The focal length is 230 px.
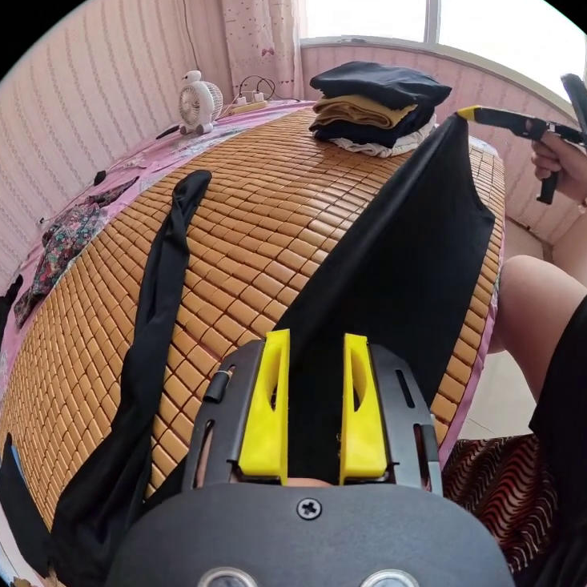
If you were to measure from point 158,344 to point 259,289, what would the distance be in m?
0.17

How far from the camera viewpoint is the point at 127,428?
0.21 meters

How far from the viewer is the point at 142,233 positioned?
490 millimetres

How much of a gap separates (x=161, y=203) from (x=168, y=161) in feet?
1.38

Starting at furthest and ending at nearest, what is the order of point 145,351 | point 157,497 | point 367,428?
point 145,351 → point 157,497 → point 367,428

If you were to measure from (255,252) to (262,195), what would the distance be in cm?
17.6

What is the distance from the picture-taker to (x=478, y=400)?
71.1 cm

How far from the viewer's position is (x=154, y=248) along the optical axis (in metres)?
0.42

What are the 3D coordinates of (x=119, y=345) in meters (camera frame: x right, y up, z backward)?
(-0.299, -0.074, -0.316)

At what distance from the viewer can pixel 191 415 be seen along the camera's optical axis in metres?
0.24

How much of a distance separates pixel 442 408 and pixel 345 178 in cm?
48.7

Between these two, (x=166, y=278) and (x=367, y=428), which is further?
(x=166, y=278)

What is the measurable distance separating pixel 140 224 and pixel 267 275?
436 mm

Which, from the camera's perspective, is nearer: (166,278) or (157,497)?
(157,497)

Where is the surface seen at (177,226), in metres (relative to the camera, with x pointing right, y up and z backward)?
(-0.232, 0.140, -0.419)

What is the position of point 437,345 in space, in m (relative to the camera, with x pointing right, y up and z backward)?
(0.174, -0.058, -0.232)

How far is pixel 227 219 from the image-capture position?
0.45 metres

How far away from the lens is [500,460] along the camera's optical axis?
0.762 feet

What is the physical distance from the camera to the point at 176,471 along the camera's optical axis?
19.0 centimetres

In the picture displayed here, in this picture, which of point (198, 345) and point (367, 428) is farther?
point (198, 345)

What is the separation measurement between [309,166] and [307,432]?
0.58 meters

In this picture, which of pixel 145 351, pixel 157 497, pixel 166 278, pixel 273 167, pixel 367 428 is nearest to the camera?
pixel 367 428

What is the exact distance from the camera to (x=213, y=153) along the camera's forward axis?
2.368 ft
